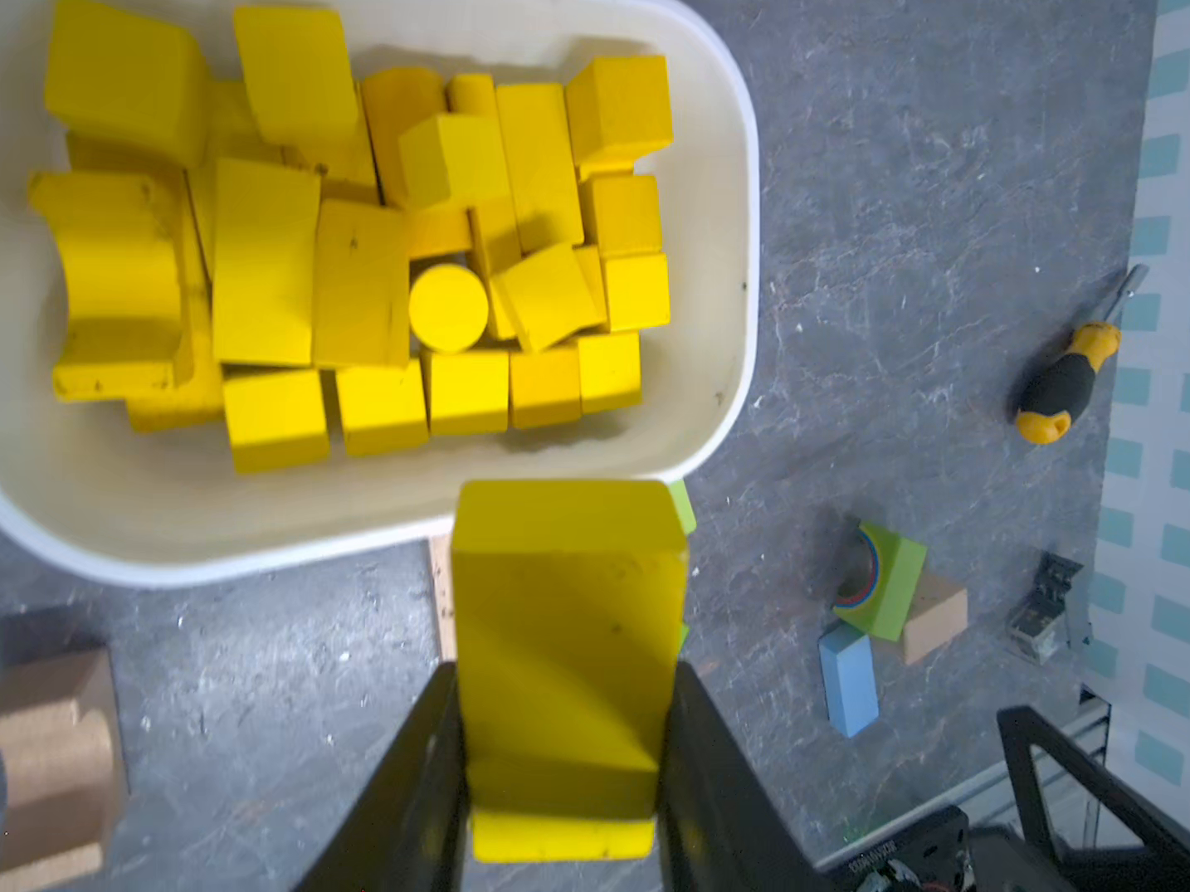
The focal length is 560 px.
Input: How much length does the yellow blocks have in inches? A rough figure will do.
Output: About 2 in.
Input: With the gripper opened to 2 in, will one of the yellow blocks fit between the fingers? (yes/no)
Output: Yes.
